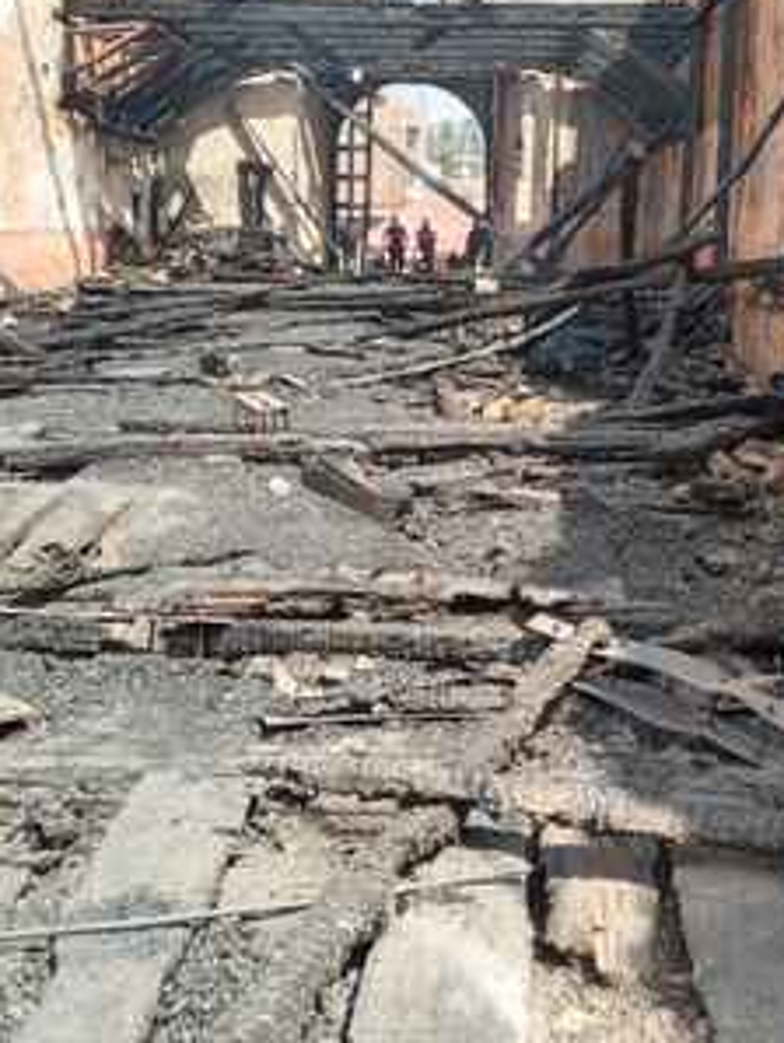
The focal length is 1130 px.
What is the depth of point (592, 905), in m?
2.234
